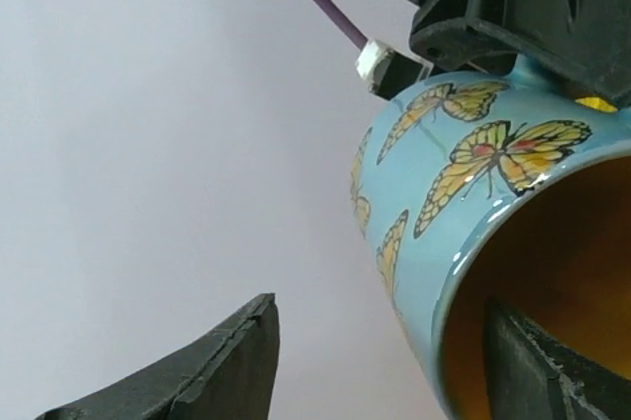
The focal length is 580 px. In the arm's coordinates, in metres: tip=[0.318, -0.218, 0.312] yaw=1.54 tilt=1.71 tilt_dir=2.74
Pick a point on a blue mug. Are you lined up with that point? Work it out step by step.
Blue mug: at (556, 206)
Going straight down, the gripper lands at: (392, 313)
Error right in the image ≈ 0.030 m
Error up in the image ≈ 0.046 m
Image right, in the arm's axes = (cos(yaw), sin(yaw)) = (cos(1.54), sin(1.54)) = (0.031, 1.000)
Image up, in the arm's axes = (-sin(yaw), cos(yaw)) = (-1.000, 0.031)
Move = error right · image right + error up · image up = 0.030 · (0.031, 1.000) + 0.046 · (-1.000, 0.031) = (-0.045, 0.031) m
New position = tip + move = (0.318, -0.218) + (-0.045, 0.031) = (0.273, -0.187) m
Length of the move = √((-0.045)² + 0.031²) = 0.055 m
Lined up (within 0.02 m)? 0.055 ≥ 0.02, so no
